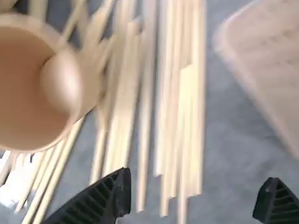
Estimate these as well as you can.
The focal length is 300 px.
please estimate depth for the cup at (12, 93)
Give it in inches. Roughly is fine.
8 inches
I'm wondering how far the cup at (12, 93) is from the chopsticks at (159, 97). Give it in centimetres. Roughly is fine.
11 centimetres
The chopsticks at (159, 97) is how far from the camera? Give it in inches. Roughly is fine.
10 inches
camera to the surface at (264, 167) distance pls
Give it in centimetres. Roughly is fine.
27 centimetres
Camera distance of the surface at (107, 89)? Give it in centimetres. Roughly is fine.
26 centimetres
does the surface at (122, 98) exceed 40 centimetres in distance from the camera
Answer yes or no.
no
